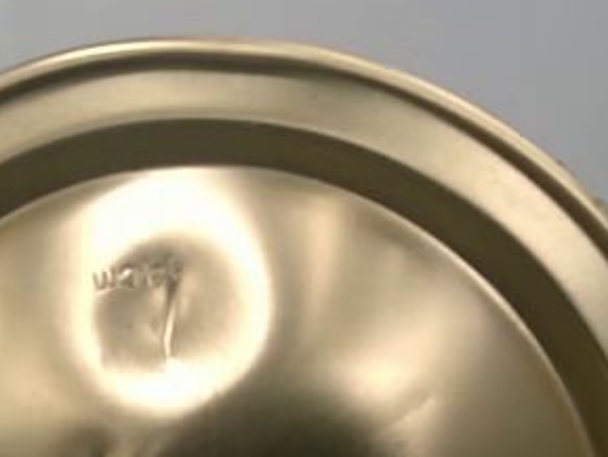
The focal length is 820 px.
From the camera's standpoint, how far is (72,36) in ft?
1.238

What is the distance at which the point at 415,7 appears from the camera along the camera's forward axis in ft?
1.263

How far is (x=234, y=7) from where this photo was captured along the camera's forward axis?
0.382 metres

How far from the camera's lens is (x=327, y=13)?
0.384 m

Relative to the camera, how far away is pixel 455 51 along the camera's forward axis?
38.4 cm
